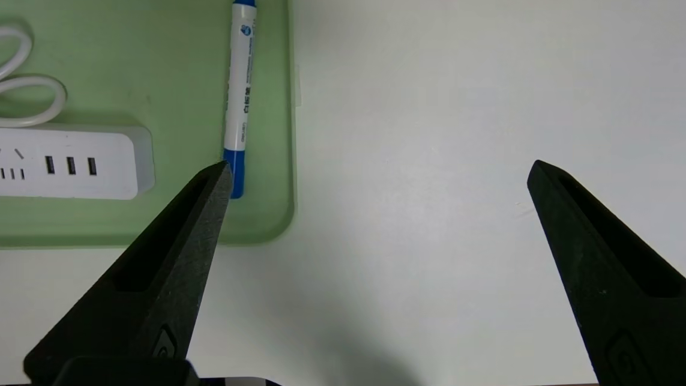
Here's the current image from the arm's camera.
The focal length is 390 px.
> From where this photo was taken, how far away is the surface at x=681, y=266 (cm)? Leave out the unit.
36.1
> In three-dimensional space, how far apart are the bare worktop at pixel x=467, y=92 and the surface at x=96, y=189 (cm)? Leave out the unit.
28.2
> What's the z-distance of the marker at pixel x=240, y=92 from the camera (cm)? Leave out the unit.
27.5
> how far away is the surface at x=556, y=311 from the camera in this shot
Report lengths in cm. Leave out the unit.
36.8
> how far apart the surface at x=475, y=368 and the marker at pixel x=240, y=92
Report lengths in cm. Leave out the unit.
33.6
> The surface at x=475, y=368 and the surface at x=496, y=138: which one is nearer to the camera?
surface at x=496, y=138
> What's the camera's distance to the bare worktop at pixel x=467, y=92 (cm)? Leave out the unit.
30.1
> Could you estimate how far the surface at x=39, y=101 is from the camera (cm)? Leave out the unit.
28.2
